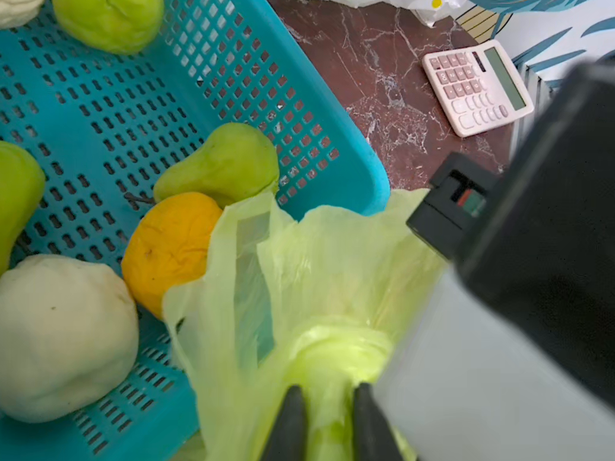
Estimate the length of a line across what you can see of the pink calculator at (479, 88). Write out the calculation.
True span ≈ 11.8 cm
Endpoints: (460, 48), (498, 126)
Apparent span = √((498 - 460)² + (126 - 48)²) = 87 px
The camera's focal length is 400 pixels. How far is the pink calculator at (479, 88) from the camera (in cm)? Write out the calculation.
Depth = focal length · true span / apparent span = 400 · 11.8 / 87 = 54.3 cm
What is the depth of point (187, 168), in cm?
27.6
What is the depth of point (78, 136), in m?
0.288
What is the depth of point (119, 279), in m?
0.223
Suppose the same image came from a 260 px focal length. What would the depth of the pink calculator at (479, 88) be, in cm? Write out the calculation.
Depth = focal length · true span / apparent span = 260 · 11.8 / 87 = 35.3 cm
